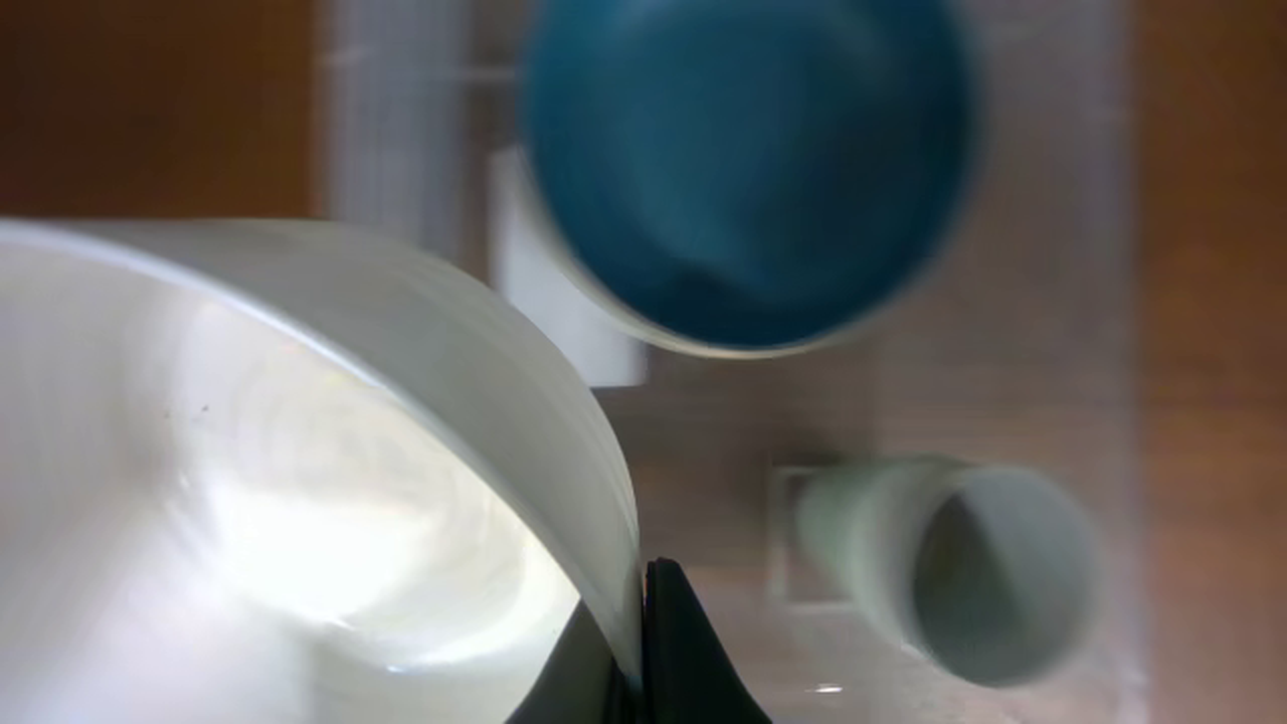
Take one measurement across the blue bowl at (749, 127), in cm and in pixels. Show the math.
True size ≈ 20.2 cm
Opposite edges: (533, 175), (966, 175)
Size in pixels = 966 - 533 = 433 px
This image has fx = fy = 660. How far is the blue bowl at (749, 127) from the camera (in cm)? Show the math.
Distance = focal length · true size / size in pixels = 660 · 20.2 / 433 = 30.8 cm
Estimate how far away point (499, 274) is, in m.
0.34
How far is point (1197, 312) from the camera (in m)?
0.40
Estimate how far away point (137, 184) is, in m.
0.32
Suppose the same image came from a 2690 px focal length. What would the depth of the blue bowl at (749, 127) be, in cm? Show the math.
Distance = focal length · true size / size in pixels = 2690 · 20.2 / 433 = 125.5 cm
